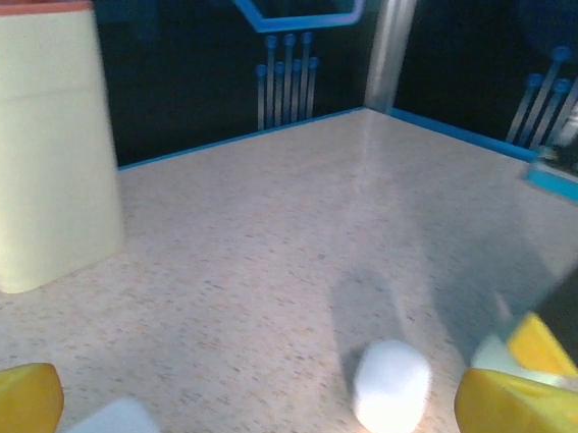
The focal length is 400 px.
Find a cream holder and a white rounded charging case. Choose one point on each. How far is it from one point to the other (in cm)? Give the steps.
Cream holder: pixel (22, 143), depth ≈ 26.8 cm
White rounded charging case: pixel (391, 387), depth ≈ 22.8 cm
Offset across the image ≈ 28.1 cm
Depth offset = 26.8 − 22.8 = 4.0 cm
Distance = √(offset across the image² + depth offset²) = √(28.1² + 4.0²) = 28.4 cm
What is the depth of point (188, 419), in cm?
23.8
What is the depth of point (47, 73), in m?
0.26
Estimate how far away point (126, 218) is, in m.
0.42
